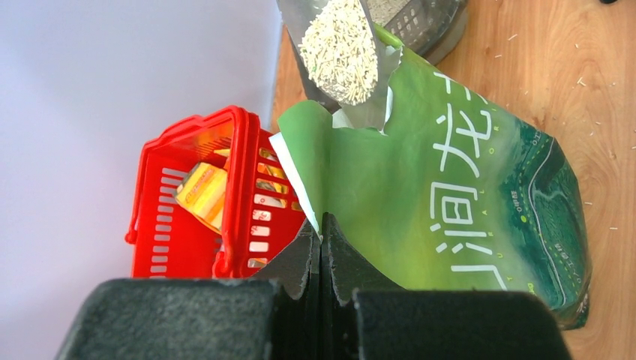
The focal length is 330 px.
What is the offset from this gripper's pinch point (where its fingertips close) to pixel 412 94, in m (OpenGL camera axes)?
(0.052, 0.069, -0.036)

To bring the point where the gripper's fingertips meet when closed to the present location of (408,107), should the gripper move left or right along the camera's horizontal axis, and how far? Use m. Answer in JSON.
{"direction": "right", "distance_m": 0.049}

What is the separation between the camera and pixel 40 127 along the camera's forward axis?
462mm

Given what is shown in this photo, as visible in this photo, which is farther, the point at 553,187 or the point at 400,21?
the point at 400,21

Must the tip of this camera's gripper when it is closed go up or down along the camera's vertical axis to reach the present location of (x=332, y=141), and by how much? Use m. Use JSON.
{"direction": "up", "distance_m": 0.038}

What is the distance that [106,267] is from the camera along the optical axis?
52.0 cm

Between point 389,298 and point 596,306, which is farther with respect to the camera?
point 596,306

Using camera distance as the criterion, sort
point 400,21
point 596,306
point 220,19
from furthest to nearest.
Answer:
point 220,19
point 400,21
point 596,306

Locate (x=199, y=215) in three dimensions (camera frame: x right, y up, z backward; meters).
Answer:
(-0.168, -0.044, -0.438)

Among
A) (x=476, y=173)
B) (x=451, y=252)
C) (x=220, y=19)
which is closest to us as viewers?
(x=451, y=252)

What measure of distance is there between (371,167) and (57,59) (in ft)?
1.802

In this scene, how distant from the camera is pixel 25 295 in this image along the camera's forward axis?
17.90 inches

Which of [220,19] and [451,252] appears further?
[220,19]

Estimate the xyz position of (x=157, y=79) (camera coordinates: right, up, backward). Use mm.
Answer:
(-294, 183, -570)

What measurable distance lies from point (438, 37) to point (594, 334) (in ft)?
1.064

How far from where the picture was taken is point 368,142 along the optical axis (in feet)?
0.556

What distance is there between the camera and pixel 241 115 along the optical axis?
0.971ft

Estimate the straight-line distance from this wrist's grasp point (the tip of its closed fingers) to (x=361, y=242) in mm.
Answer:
21

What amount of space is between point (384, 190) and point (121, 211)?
0.523 meters

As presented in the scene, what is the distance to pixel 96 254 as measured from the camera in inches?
20.11

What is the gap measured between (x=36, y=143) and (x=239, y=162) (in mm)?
379

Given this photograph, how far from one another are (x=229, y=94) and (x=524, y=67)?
1.717 ft

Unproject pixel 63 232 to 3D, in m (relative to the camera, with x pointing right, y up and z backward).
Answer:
(-0.392, -0.074, -0.482)

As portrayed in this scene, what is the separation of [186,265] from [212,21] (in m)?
0.471

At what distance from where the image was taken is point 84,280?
500mm

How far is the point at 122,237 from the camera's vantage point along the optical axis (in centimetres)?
53.6

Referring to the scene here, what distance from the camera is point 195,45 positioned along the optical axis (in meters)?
0.616
